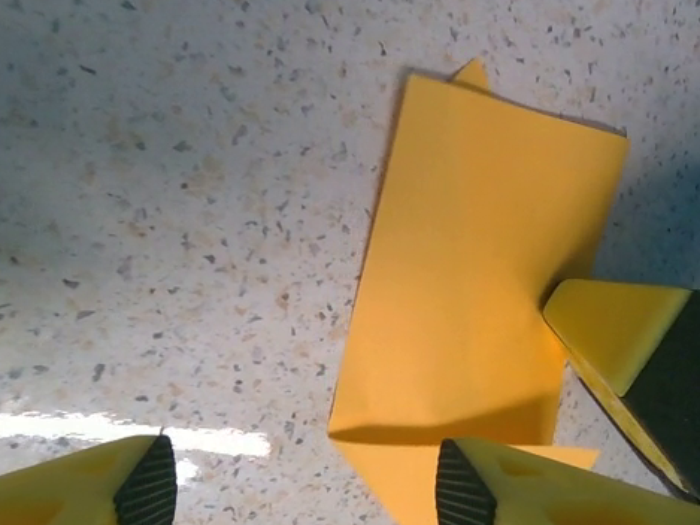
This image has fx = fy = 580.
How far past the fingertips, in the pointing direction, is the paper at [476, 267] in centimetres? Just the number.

8.9

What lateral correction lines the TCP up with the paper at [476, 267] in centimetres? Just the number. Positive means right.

5.2

